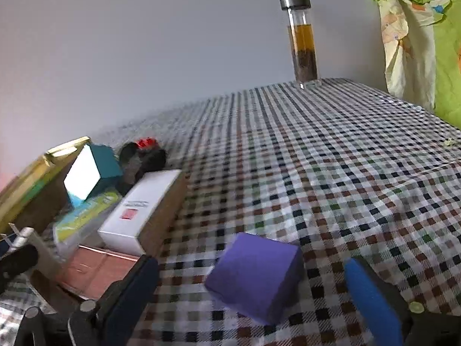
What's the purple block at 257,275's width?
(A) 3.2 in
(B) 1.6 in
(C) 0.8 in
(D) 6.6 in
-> (B) 1.6 in
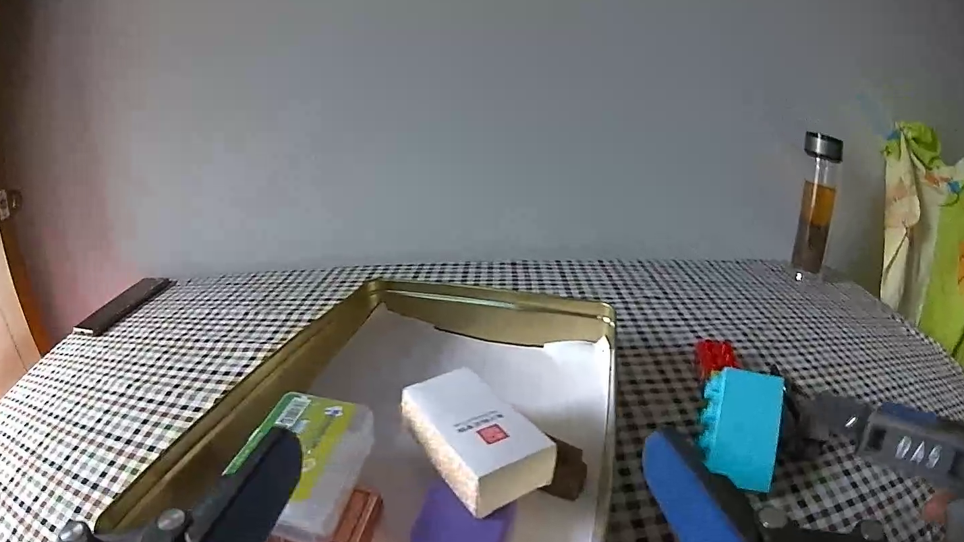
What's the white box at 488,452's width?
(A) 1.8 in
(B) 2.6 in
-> (A) 1.8 in
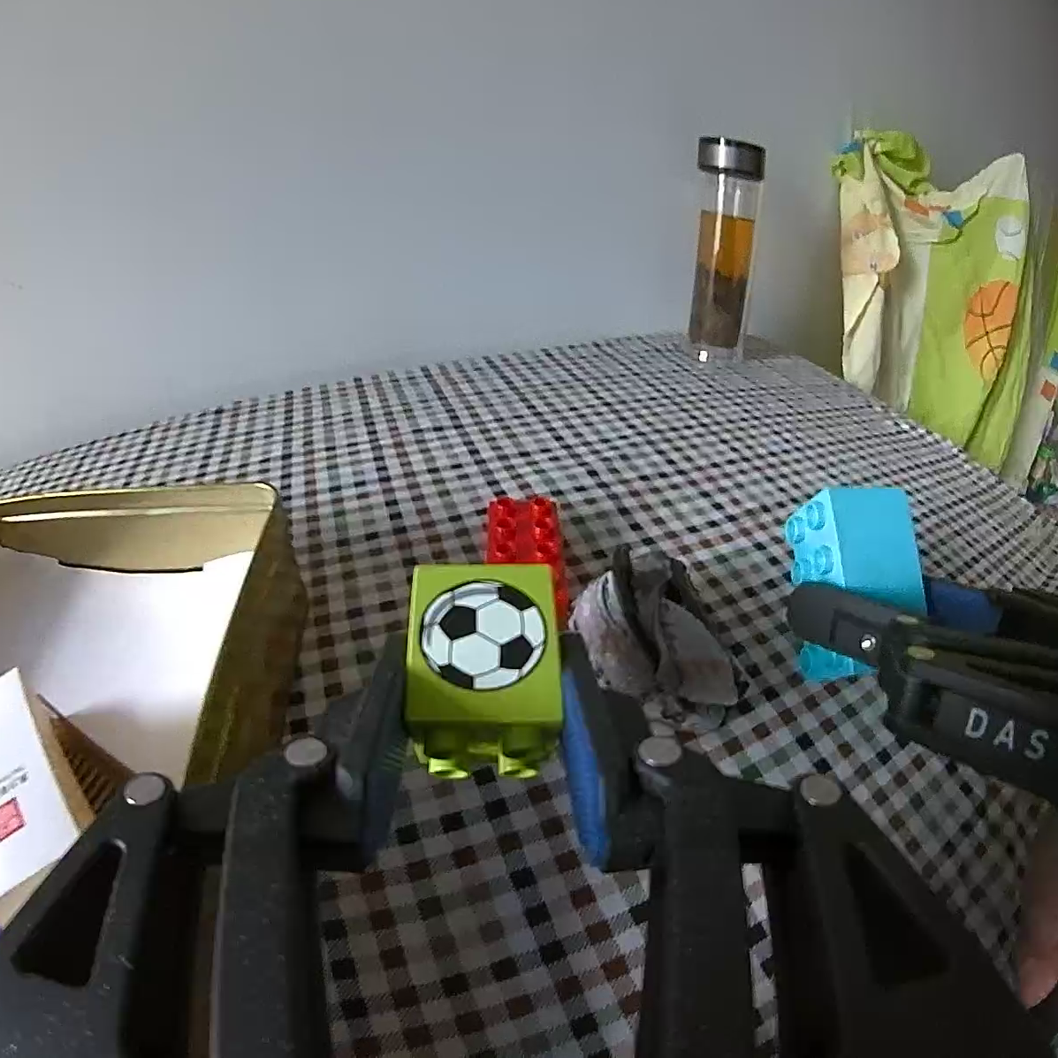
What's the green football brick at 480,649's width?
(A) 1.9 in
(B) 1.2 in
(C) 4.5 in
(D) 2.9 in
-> (B) 1.2 in
